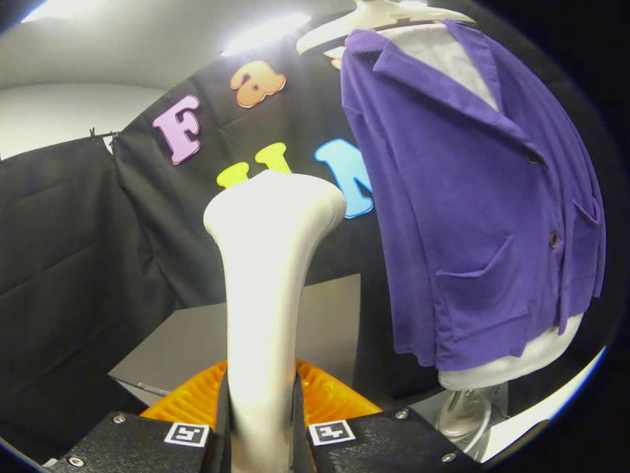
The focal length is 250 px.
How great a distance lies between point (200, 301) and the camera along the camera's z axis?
38.97 inches

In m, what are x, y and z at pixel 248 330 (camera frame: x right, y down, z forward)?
(-0.028, 0.048, 0.103)

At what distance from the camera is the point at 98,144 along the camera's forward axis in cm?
83.0

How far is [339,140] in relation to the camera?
787mm

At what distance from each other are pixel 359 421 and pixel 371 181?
32.5cm

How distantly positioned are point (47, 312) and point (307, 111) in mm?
1221

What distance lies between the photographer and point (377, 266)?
85.5 cm

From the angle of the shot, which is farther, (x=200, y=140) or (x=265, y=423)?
(x=200, y=140)

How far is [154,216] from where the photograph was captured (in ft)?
2.961

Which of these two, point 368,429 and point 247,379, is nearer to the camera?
point 368,429

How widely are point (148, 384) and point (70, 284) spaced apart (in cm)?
66.5

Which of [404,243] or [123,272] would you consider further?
[123,272]

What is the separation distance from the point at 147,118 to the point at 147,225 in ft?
1.885

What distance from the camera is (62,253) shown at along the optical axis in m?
0.581

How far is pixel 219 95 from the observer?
80.1cm

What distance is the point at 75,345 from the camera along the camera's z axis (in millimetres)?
513

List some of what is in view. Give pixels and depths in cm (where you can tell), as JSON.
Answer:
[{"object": "white mannequin torso", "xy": [510, 363]}, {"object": "white garment steamer", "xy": [268, 273], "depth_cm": 11.2}, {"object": "pale hanger", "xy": [375, 12]}]

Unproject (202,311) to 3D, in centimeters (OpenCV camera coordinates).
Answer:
(-26.8, 21.2, 55.2)
